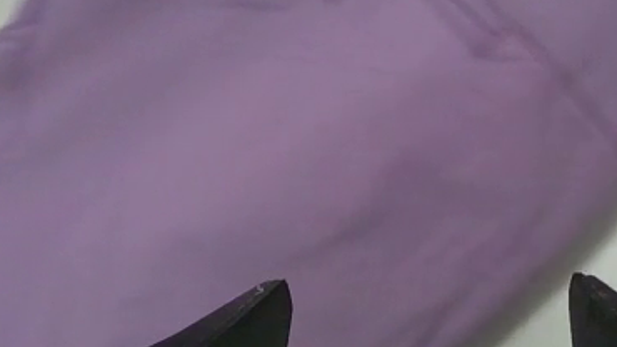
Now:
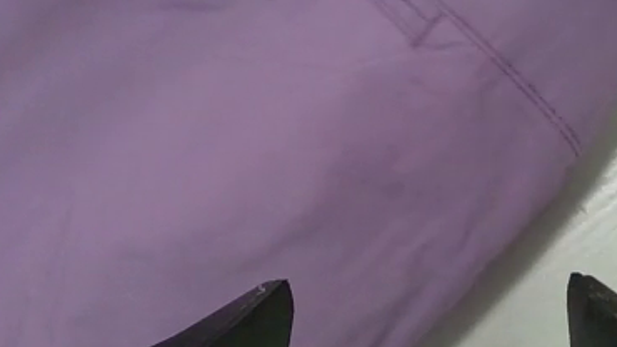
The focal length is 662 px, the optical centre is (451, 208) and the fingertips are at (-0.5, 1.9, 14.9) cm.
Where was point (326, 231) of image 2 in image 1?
[380, 229]
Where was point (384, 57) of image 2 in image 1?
[445, 66]
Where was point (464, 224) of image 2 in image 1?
[517, 230]
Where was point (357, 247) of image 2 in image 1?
[411, 247]
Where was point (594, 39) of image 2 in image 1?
out of view
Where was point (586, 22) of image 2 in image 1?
out of view
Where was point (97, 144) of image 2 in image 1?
[155, 134]
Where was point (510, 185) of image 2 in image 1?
[564, 196]
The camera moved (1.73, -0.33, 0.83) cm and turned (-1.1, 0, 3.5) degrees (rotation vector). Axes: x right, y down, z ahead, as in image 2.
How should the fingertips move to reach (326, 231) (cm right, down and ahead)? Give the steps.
Same point in image 1: (380, 229)
Lens distortion: small
Corrected for the turn = (380, 229) rotated by (1.1, 0, -3.5) degrees = (381, 221)
Shift in x = 381 − 326 = 55 px
Pixels from centre = 381 − 451 = -70 px
Depth = (focal length × move right − pixels from centre × move ahead) ÷ shift = (662 × 1.73 − (-70) × 0.83) ÷ 55 = (1145.26 − (-58.1)) ÷ 55 = 1203.36 ÷ 55 = 21.9 cm
Right of the camera = (x − centre x) × depth ÷ focal length = (326 − 451) × 21.9 ÷ 662 = -4.1 cm
Down from the camera = (y − centre y) × depth ÷ focal length = (231 − 208) × 21.9 ÷ 662 = 0.8 cm
From the fingertips = (right, down, depth) − fingertips = (-4.1, 0.8, 21.9) − (-0.5, 1.9, 14.9) = (-3.6, -1.1, 7.0) cm
Between the fingers? no
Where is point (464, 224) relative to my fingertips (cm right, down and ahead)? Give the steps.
Same point in image 1: (517, 230)
Lens distortion: small
Corrected for the turn = (517, 230) rotated by (1.1, 0, -3.5) degrees = (518, 213)
Shift in x = 518 − 464 = 54 px
Pixels from centre = 518 − 451 = 67 px
Depth = (focal length × move right − pixels from centre × move ahead) ÷ shift = (662 × 1.73 − 67 × 0.83) ÷ 54 = (1145.26 − 55.61) ÷ 54 = 1089.65 ÷ 54 = 20.2 cm
Right of the camera = (x − centre x) × depth ÷ focal length = (464 − 451) × 20.2 ÷ 662 = 0.4 cm
Down from the camera = (y − centre y) × depth ÷ focal length = (224 − 208) × 20.2 ÷ 662 = 0.5 cm
From the fingertips = (right, down, depth) − fingertips = (0.4, 0.5, 20.2) − (-0.5, 1.9, 14.9) = (0.9, -1.4, 5.3) cm
Between the fingers? no
